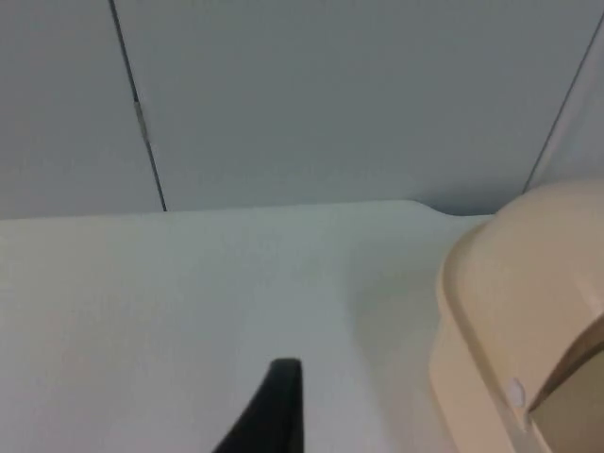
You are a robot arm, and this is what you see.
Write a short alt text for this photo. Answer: A rounded beige object sits at the right of a pale surface in front of grey panels, with a dark blurry shape at the bottom.
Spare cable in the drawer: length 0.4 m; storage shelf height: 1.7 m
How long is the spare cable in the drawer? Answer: The spare cable is 0.4 m long.
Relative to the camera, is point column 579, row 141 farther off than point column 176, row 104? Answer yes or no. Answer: Yes.
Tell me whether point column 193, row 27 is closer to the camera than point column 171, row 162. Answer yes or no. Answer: Yes.
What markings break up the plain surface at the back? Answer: Thin dark lines
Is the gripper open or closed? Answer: Can't tell from this view
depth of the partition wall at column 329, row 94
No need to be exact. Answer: 0.52 m.
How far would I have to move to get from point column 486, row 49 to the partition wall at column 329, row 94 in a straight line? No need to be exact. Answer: 0.14 m.
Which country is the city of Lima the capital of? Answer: Lima is the capital of Peru.
